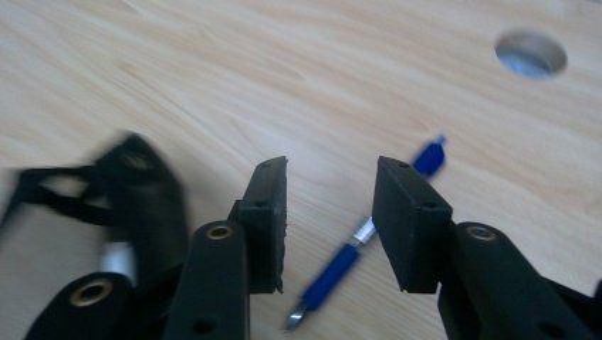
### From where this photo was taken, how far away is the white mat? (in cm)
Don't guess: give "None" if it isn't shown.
None

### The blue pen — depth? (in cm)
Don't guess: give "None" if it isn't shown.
It's 16.7 cm away.

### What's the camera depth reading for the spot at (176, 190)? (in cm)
Somewhere near 14.9 cm.

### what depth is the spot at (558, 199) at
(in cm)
Maybe 18.2 cm.

